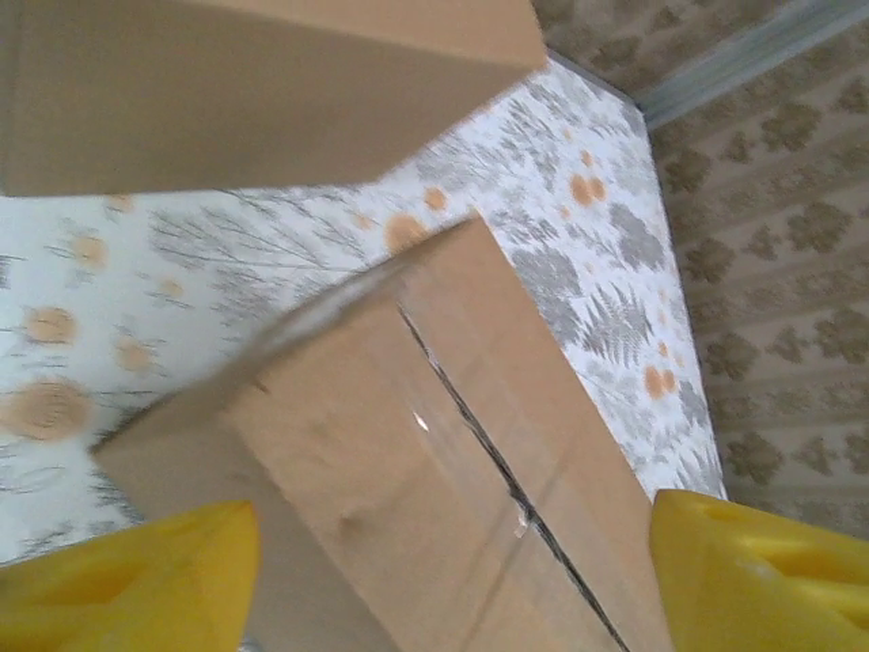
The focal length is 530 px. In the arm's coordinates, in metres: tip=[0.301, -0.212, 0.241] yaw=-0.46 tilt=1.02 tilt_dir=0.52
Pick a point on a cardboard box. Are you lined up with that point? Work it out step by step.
Cardboard box: at (451, 501)
Where the gripper would land if lowered vertically: (289, 518)
Error right in the image: about 0.057 m
Error up in the image: about 0.005 m
Image right, in the arm's axes = (cos(yaw), sin(yaw)) = (cos(-0.46), sin(-0.46)) = (0.896, -0.444)
Image up, in the arm's axes = (-sin(yaw), cos(yaw)) = (0.444, 0.896)
Move = error right * image right + error up * image up = 0.057 * (0.896, -0.444) + 0.005 * (0.444, 0.896) = (0.053, -0.021) m
Target = tip + move = (0.301, -0.212) + (0.053, -0.021) = (0.354, -0.233) m
Distance to move = sqrt(0.053^2 + (-0.021)^2) = 0.057 m
Lined up (within 0.02 m)? 0.057 >= 0.02, so no
